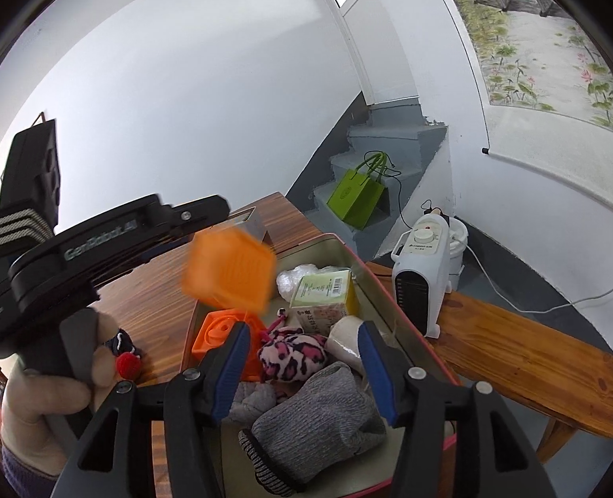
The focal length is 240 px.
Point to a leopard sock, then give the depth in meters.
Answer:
(292, 352), 0.169 meters

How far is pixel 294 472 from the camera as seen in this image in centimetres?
8.8

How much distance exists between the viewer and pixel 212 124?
1.56 metres

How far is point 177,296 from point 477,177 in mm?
1252

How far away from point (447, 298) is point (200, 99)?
1934 mm

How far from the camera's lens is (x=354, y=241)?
1.19 m

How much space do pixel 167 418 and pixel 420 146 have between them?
49.99 inches

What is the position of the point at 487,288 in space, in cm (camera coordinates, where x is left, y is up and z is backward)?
(-92.7, -18.8, -98.0)

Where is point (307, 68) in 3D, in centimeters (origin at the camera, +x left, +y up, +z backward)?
(-1.6, 140.3, -150.3)

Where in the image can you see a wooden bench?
(526, 350)

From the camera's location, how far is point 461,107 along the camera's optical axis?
2.609ft

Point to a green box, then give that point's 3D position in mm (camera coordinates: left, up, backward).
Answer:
(324,291), at (-16, -37, -213)

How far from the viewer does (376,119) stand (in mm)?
1708

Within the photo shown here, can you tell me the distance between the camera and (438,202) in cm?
116.7

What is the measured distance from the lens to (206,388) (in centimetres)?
6.8

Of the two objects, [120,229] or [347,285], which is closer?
[120,229]

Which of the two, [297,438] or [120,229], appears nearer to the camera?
[120,229]

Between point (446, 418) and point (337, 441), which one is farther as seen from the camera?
point (337, 441)

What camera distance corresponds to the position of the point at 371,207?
3.624 ft

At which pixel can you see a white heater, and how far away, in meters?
(421, 279), 0.402 meters

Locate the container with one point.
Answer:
(370, 291)

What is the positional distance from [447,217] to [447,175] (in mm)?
307

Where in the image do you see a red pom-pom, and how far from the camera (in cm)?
(128, 364), 23.4 cm
